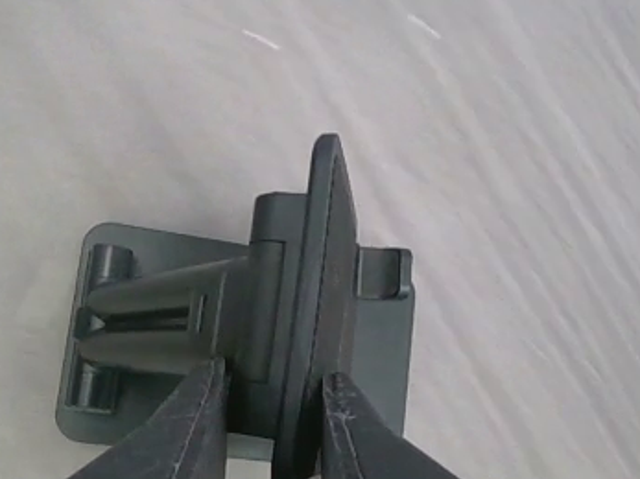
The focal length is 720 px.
Prompt: Tell me the distance from the camera to point x=528, y=109. Measure in centimetres. Digits only.
Response: 32.2

Prompt: I want to know how far point x=124, y=192 is from the camera. Measure in centimetres. Digits only.
Response: 25.0

Prompt: What distance is point x=532, y=21 from the camera at in centimetres? Digits only.
Response: 33.2

